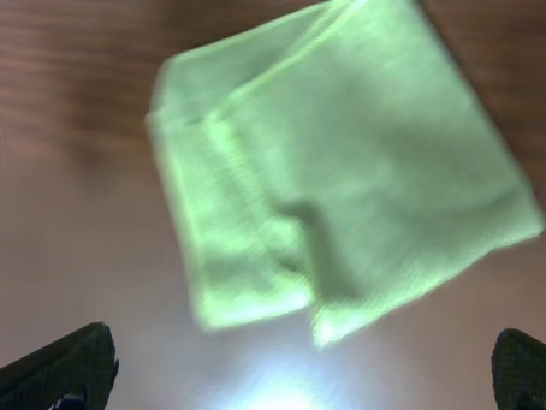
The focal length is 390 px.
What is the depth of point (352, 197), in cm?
21.1
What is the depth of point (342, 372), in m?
0.212
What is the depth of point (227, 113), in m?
0.221
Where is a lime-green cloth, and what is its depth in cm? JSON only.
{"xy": [346, 186], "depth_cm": 21.2}
